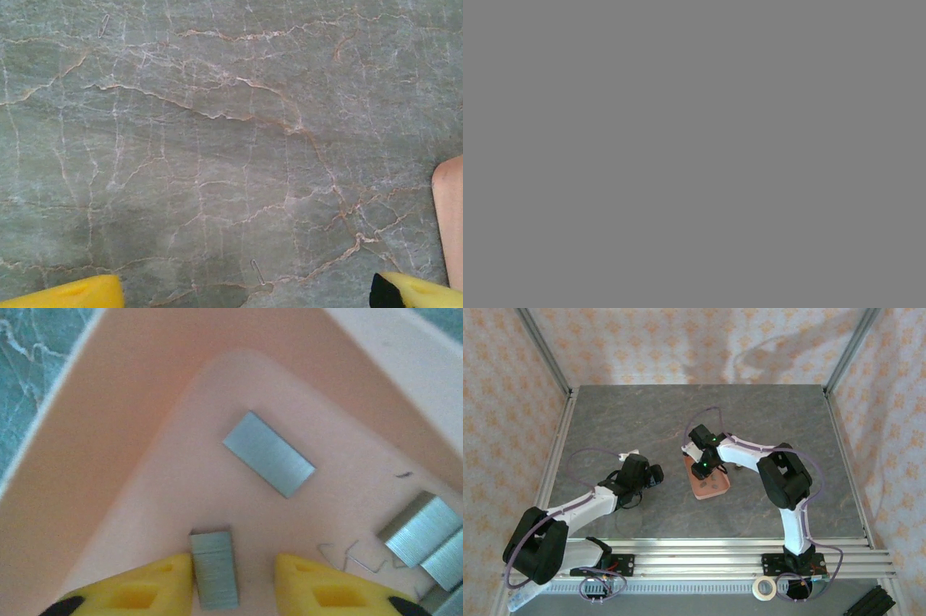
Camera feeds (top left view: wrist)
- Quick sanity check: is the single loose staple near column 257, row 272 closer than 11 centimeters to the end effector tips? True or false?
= True
